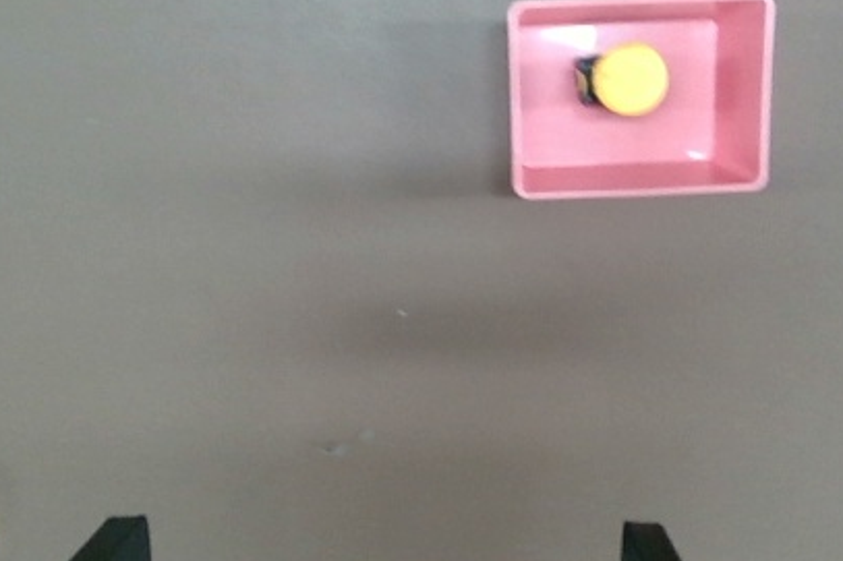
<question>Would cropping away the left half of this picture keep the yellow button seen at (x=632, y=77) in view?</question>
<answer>yes</answer>
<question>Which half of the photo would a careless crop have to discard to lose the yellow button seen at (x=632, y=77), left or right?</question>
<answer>right</answer>
